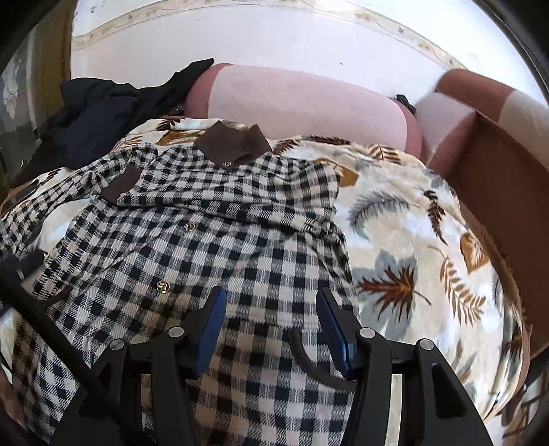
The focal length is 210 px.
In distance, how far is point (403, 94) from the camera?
2.093 feet

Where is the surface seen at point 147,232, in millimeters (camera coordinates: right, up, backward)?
(-166, 2, -248)

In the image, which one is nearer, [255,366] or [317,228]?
[255,366]

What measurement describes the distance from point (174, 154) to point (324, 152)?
0.370 metres

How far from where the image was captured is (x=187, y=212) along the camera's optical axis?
10.83 inches

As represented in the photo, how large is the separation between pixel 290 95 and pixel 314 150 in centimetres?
19.5

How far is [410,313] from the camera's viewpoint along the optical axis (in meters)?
0.217

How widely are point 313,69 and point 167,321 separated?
3.010ft

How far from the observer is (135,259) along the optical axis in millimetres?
198

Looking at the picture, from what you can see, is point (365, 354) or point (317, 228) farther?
point (317, 228)

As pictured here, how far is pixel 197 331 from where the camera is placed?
7.6 cm

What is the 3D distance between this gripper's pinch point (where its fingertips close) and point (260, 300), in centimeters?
7.9

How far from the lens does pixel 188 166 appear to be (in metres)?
0.383

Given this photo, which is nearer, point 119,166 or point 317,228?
point 317,228

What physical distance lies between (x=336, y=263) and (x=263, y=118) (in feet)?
1.574

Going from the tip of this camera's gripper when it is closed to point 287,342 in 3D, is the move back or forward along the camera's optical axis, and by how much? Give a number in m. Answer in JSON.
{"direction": "forward", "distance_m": 0.046}

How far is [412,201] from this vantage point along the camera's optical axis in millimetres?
415

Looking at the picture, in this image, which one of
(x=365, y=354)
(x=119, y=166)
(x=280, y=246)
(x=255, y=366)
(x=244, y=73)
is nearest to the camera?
(x=365, y=354)

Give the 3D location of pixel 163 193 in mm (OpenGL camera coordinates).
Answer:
(-155, 59, -269)

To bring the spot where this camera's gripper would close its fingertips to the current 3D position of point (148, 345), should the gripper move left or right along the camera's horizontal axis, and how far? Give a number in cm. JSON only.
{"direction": "left", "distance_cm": 5.2}

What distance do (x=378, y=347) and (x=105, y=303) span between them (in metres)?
0.226

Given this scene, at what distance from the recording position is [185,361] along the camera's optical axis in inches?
2.44

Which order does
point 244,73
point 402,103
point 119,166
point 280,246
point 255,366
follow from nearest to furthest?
point 255,366 < point 280,246 < point 119,166 < point 244,73 < point 402,103

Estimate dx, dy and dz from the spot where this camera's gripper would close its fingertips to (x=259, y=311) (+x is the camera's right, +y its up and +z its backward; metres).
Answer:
(-0.013, -0.038, -0.064)

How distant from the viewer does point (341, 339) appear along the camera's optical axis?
0.074 metres

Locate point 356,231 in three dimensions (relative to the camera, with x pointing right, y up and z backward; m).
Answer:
(0.140, 0.006, -0.324)

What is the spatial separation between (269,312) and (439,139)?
79.9cm
